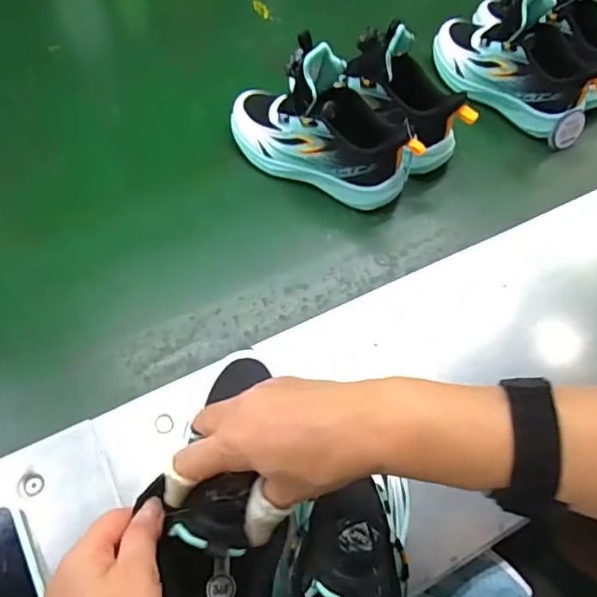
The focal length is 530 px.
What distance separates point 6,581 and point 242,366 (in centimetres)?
22.3

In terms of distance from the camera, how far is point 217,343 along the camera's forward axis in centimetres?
51.3

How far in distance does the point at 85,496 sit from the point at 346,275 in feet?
1.029

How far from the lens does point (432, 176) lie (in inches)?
24.84

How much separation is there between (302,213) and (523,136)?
301mm

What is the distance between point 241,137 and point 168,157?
9.2cm

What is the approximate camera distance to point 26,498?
0.419 meters

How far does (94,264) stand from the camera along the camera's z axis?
0.572m

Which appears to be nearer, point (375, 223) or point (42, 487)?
point (42, 487)

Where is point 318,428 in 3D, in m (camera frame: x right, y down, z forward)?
(0.010, 0.067, 0.276)

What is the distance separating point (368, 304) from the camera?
52.9 cm

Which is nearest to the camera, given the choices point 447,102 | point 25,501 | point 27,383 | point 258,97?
point 25,501

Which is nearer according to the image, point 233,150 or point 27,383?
point 27,383

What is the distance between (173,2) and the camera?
103.1 cm

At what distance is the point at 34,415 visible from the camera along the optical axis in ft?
1.619

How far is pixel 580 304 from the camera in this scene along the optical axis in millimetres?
543

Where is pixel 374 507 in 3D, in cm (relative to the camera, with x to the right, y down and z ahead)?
(5.1, 14.1, 36.0)

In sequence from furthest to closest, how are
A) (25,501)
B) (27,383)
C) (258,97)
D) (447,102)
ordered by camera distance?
1. (258,97)
2. (447,102)
3. (27,383)
4. (25,501)

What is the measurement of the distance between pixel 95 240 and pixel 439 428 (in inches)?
17.86

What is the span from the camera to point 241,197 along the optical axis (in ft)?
2.008

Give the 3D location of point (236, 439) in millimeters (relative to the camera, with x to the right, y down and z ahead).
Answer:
(-34, 77, 292)

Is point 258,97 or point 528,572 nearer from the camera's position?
point 528,572

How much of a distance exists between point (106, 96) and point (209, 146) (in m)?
0.182
